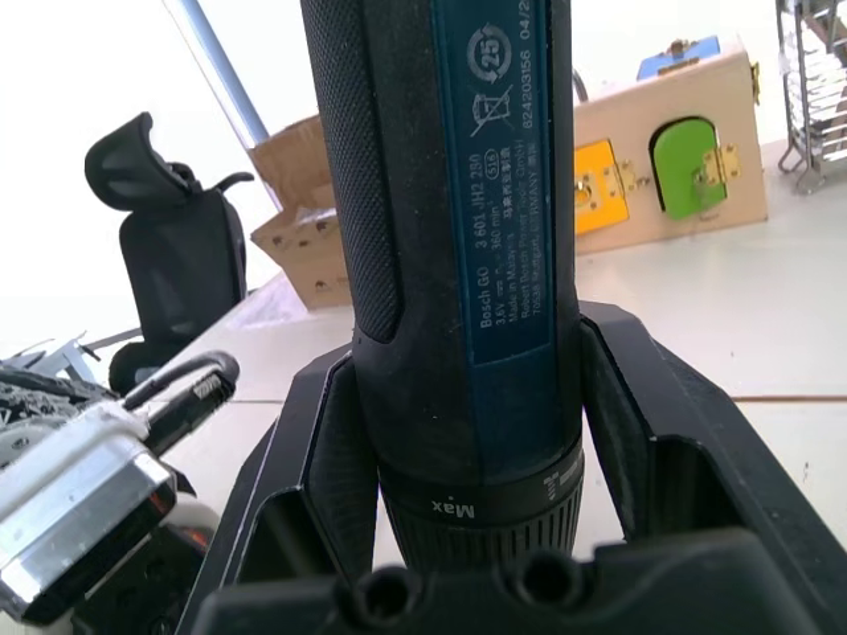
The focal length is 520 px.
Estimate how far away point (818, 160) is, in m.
0.380
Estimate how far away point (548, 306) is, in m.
0.071
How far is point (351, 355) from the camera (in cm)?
8.7
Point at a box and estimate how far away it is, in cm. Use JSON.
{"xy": [301, 237], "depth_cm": 56.3}
